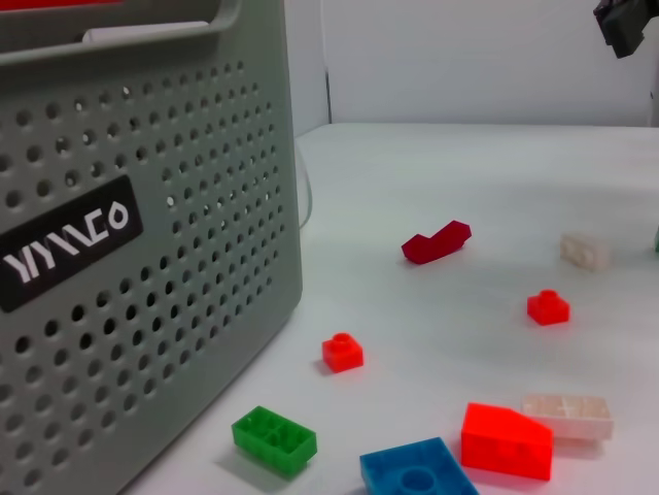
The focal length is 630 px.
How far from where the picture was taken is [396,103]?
32.64 inches

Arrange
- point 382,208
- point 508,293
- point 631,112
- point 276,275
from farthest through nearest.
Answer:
point 631,112 → point 382,208 → point 508,293 → point 276,275

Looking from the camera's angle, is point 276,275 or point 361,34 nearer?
point 276,275

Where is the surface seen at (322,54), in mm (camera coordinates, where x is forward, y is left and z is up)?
(832, 0, 261)

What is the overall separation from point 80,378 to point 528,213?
1.207ft

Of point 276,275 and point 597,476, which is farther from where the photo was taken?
point 276,275

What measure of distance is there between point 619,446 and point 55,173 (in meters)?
0.221

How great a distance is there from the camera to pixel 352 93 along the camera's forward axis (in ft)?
2.777

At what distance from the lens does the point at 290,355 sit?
12.58 inches

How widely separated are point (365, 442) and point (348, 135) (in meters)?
0.577

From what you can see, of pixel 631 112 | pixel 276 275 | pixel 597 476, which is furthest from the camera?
pixel 631 112

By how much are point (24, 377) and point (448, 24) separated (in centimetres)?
70.5

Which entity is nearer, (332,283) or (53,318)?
(53,318)

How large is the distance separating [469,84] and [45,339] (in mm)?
693

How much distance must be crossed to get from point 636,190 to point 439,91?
1.145 feet

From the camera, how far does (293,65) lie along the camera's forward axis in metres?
0.776

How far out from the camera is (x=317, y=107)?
0.840 meters

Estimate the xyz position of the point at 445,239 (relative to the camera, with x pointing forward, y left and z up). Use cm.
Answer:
(42.1, -8.2, 0.8)

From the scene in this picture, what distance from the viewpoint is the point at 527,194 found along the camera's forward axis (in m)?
0.522

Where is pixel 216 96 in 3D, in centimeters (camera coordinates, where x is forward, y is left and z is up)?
(25.6, 4.3, 6.3)

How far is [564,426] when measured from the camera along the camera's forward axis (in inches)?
9.31

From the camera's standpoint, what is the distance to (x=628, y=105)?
72.8 centimetres

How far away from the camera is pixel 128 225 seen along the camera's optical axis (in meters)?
0.214
